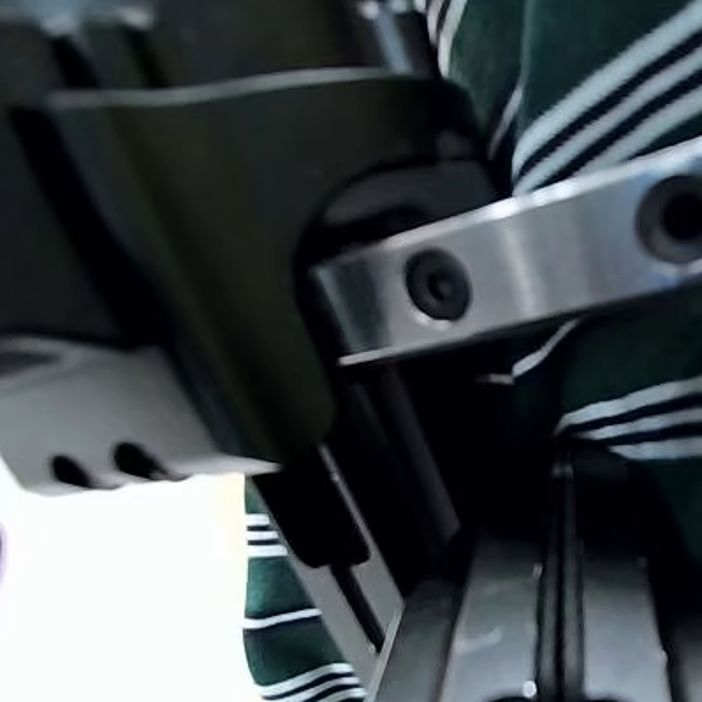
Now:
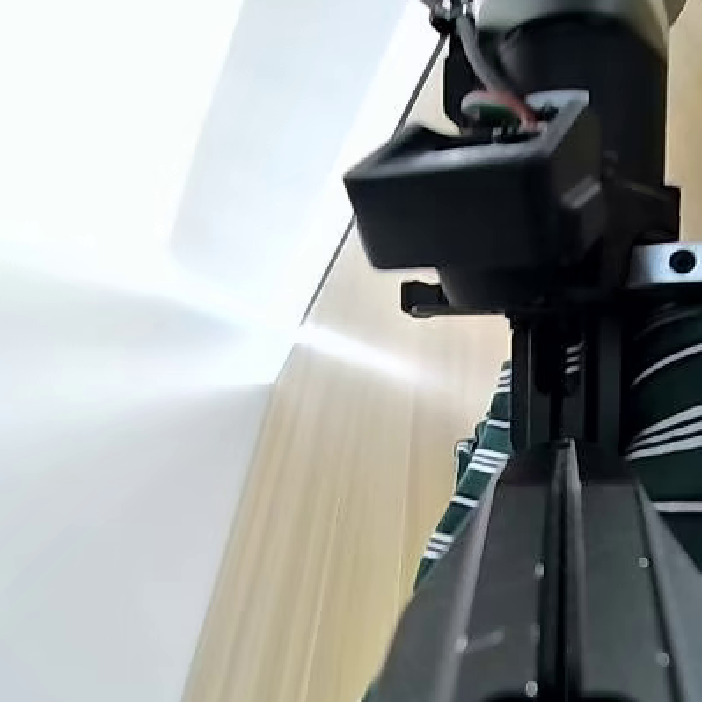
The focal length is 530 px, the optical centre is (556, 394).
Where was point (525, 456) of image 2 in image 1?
on the gripper
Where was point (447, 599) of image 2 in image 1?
on the gripper
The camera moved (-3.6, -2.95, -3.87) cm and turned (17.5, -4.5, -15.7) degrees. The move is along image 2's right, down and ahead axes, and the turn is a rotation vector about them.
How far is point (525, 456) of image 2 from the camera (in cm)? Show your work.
In image 1: it moves with the camera, so can't triangulate
Estimated depth ≈ 9.1 cm
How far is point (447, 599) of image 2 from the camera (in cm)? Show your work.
In image 1: it moves with the camera, so can't triangulate
Estimated depth ≈ 6.4 cm
